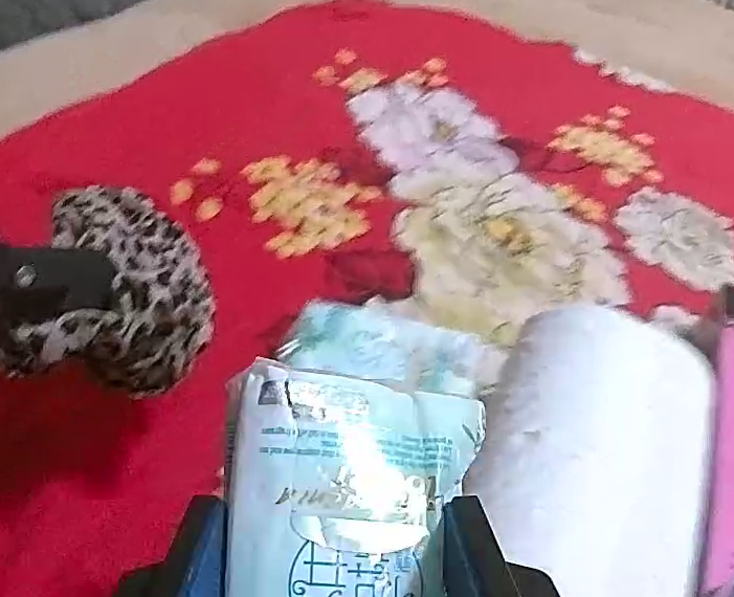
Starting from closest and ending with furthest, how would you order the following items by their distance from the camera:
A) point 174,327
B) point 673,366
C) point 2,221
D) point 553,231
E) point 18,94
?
point 174,327
point 673,366
point 2,221
point 553,231
point 18,94

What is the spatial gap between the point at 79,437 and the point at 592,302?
0.918 feet

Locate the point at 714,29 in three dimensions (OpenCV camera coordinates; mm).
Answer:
(709, -558, 1103)

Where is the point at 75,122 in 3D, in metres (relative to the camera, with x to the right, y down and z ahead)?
(-0.209, -0.131, 0.424)

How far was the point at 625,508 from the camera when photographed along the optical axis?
17.0cm

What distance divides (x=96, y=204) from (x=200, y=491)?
0.11 m

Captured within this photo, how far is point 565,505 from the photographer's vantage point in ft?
0.55

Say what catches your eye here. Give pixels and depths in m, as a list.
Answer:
- tissue pack [342, 551]: 0.106 m
- paper roll [594, 467]: 0.179 m

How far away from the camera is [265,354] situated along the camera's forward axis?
29.3 centimetres

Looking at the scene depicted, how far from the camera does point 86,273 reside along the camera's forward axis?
0.555 feet

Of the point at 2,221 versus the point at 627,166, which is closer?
the point at 2,221

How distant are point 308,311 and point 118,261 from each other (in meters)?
0.10

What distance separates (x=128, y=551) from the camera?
0.685ft

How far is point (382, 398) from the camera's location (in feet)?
0.41

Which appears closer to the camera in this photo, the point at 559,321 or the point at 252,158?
the point at 559,321

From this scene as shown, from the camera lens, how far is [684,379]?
0.21 metres

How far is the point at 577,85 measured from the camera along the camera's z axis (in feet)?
1.99

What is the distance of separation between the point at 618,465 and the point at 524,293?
0.602 feet
